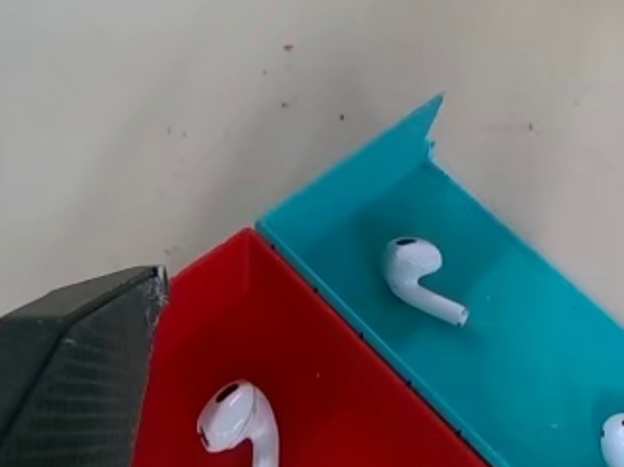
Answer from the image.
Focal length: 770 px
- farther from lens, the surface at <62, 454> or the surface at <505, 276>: the surface at <505, 276>
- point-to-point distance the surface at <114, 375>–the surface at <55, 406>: 0.6 inches
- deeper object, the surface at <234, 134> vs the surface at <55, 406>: the surface at <234, 134>
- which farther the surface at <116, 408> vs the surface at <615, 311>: the surface at <615, 311>
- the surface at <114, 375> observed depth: 3.5 inches
